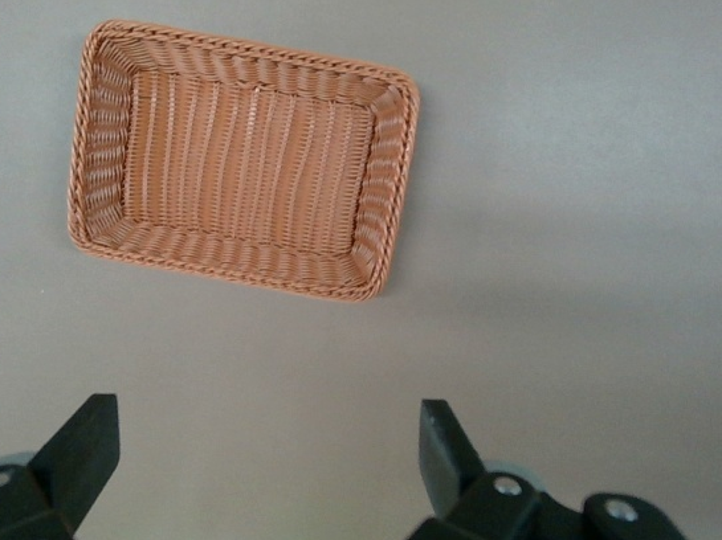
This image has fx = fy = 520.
the brown basket seen at (235, 160) measured width (cm) ... 24.3
the brown basket seen at (235, 160) len (cm) ... 34.4
depth of the brown basket seen at (235, 160) (cm) ... 58.8
